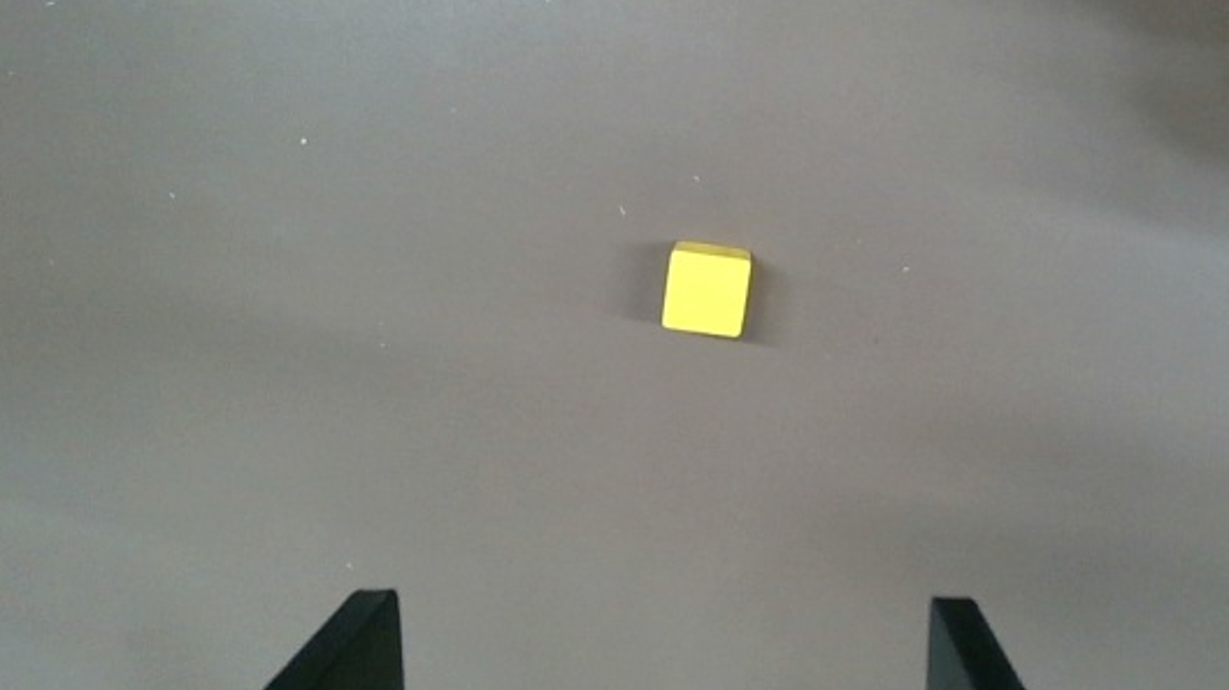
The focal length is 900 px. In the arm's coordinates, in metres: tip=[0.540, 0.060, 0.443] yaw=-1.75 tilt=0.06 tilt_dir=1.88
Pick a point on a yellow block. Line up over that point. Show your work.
Yellow block: at (709, 275)
Going straight down, the gripper lands at: (745, 294)
Offset right in the picture ≈ -0.022 m
Offset up in the picture ≈ 0.012 m
Picture right, in the arm's axes = (cos(yaw), sin(yaw)) = (cos(-1.75), sin(-1.75)) = (-0.178, -0.984)
Picture up, in the arm's axes = (-sin(yaw), cos(yaw)) = (0.984, -0.178)
Move = offset right · picture right + offset up · picture up = -0.022 · (-0.178, -0.984) + 0.012 · (0.984, -0.178) = (0.016, 0.020) m
New position = tip + move = (0.540, 0.060) + (0.016, 0.020) = (0.556, 0.080) m
Length of the move = √(0.016² + 0.020²) = 0.026 m
Already lined up (within 0.02 m)? 0.026 ≥ 0.02, so no
